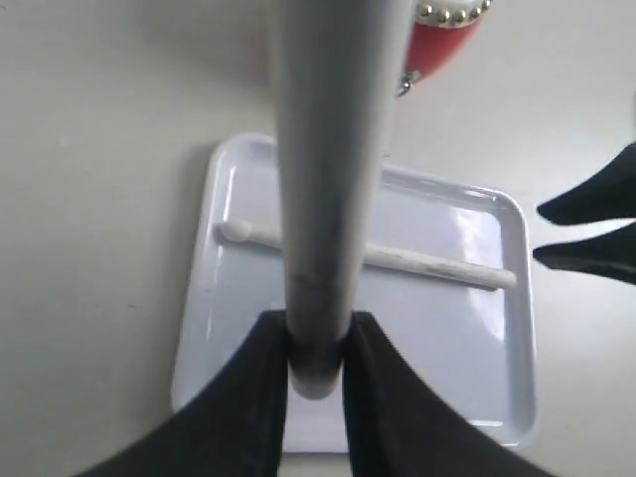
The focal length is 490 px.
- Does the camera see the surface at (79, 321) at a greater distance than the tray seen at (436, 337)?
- Nope.
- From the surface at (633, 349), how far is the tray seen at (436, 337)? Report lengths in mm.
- ~197mm.
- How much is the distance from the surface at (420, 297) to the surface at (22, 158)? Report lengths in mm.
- ~266mm.
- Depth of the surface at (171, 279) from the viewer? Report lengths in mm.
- ~289mm.
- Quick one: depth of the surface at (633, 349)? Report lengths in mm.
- ~416mm.
